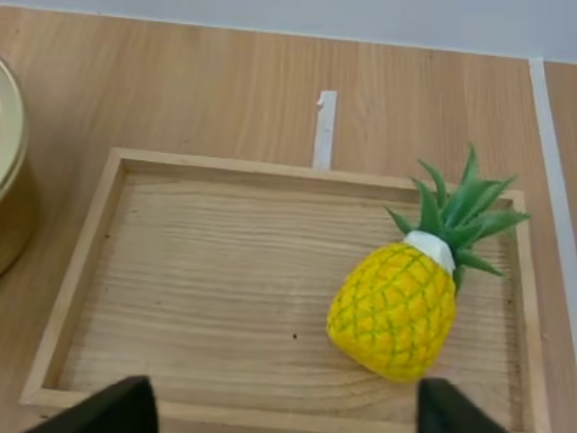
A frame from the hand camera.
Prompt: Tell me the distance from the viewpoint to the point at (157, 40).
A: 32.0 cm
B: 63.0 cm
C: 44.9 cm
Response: C

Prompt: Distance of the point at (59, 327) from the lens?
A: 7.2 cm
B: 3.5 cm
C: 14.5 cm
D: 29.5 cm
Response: D

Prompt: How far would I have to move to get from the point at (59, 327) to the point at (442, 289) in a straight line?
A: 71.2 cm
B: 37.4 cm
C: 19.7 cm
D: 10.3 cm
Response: C

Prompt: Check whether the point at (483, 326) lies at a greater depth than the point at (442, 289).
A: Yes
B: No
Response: A

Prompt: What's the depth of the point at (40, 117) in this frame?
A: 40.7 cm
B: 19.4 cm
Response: A

